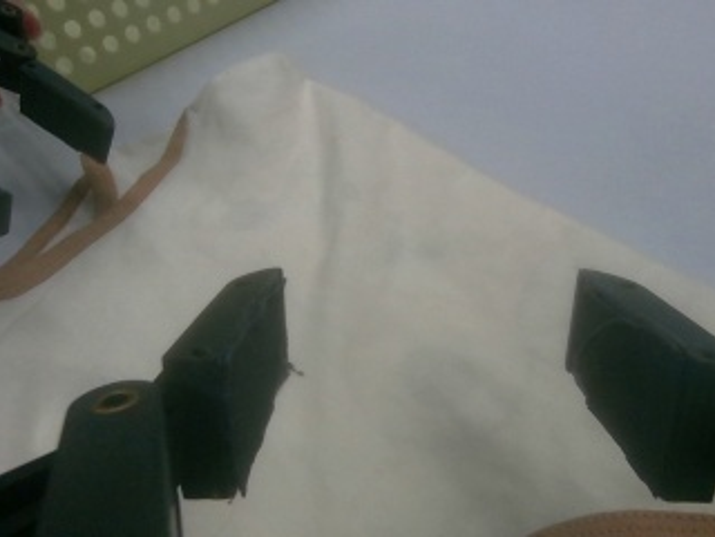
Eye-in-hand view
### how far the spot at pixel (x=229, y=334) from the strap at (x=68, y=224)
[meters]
approx. 0.20 m

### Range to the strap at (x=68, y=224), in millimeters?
approx. 235 mm

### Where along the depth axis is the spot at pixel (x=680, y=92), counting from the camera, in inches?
approx. 9 in

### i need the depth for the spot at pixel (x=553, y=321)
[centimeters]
approx. 16 cm

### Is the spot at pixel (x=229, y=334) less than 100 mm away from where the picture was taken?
yes

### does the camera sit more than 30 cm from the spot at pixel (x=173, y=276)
no

